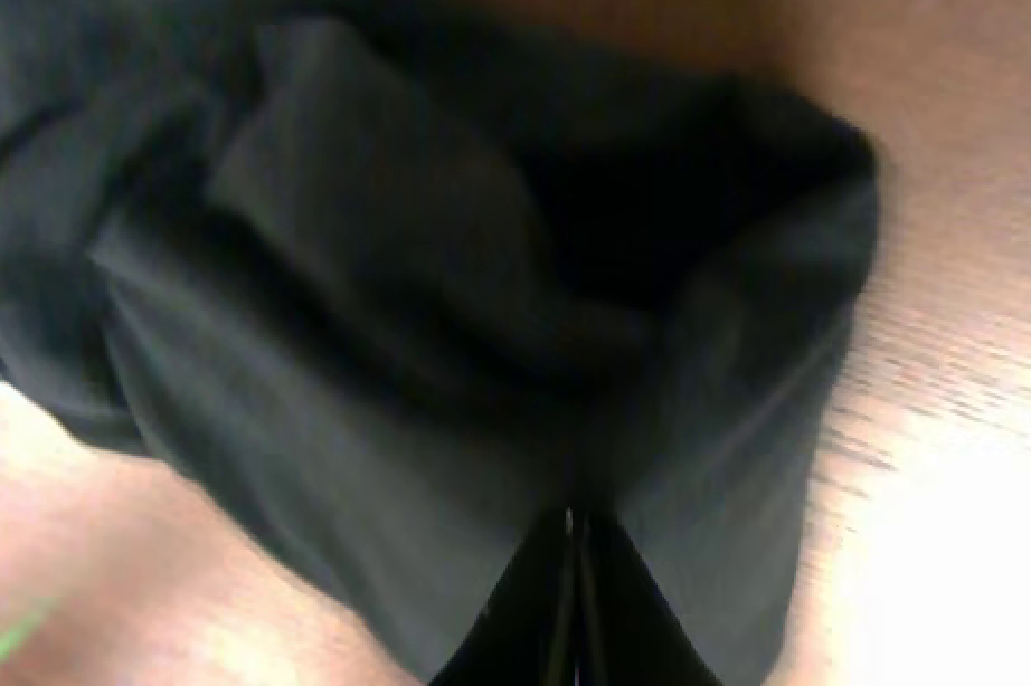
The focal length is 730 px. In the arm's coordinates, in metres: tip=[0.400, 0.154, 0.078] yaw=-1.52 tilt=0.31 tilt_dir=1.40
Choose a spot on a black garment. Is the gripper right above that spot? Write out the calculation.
Black garment: pixel (410, 262)
Where the gripper would land: (679, 323)
Gap right in the picture ≈ -0.064 m
Gap up in the picture ≈ 0.009 m
Picture right, in the arm's axes = (cos(yaw), sin(yaw)) = (cos(-1.52), sin(-1.52)) = (0.051, -0.999)
Picture up, in the arm's axes = (-sin(yaw), cos(yaw)) = (0.999, 0.051)
Move = gap right × picture right + gap up × picture up = -0.064 × (0.051, -0.999) + 0.009 × (0.999, 0.051) = (0.006, 0.064) m
New position = tip + move = (0.400, 0.154) + (0.006, 0.064) = (0.406, 0.218) m
Distance to move = √(0.006² + 0.064²) = 0.064 m
Lined up (within 0.02 m)? 0.064 ≥ 0.02, so no
